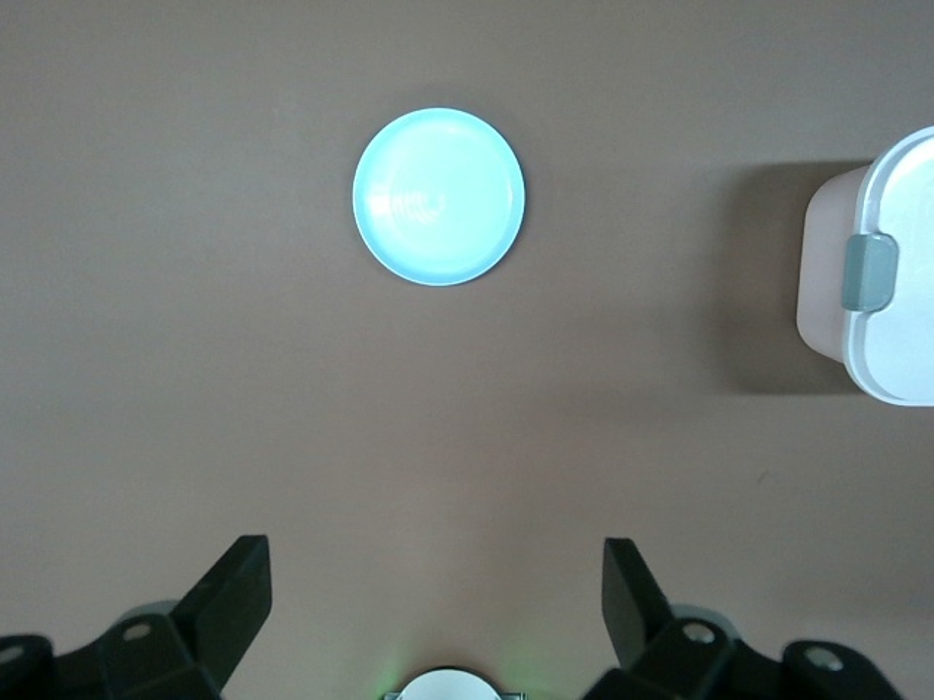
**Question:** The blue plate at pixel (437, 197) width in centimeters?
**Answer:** 18.6 centimeters

